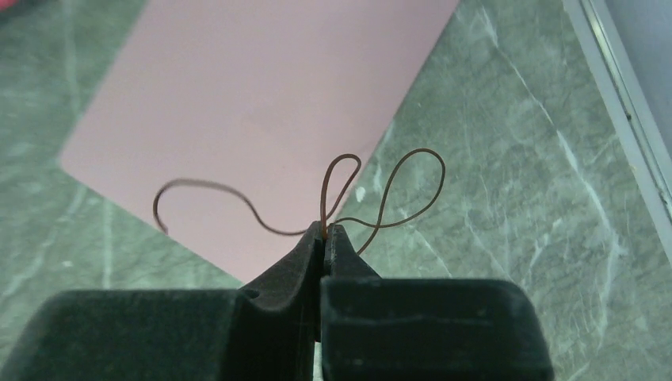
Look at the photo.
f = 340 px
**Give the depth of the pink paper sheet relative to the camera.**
Roughly 11 inches.

